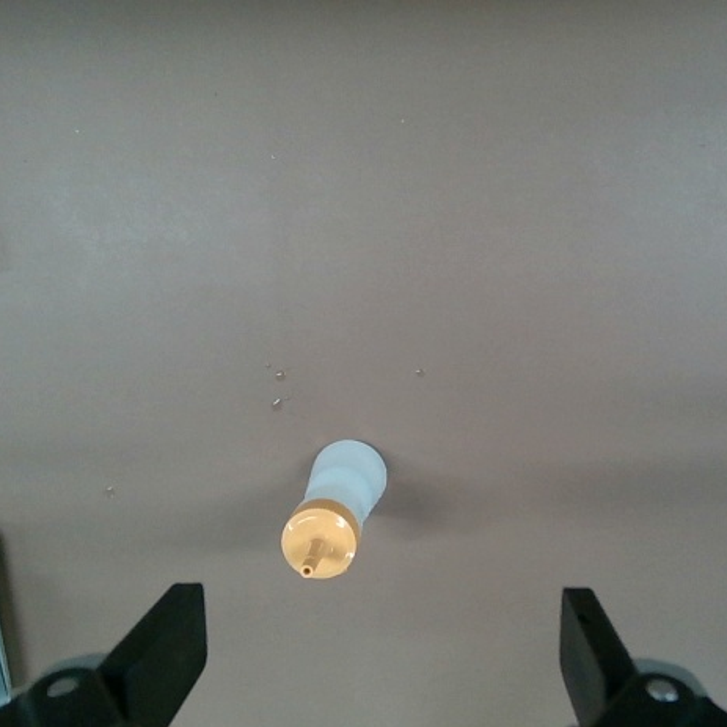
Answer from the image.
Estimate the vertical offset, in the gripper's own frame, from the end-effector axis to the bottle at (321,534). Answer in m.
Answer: down by 0.078 m
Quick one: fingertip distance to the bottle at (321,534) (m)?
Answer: 0.270 m
